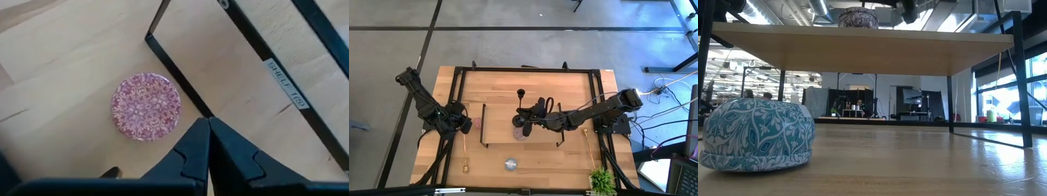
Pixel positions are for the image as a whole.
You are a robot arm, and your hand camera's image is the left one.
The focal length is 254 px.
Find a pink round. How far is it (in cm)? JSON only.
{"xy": [146, 106], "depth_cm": 22.3}
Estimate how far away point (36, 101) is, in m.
0.235
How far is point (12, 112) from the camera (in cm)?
22.8
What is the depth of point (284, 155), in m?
0.302
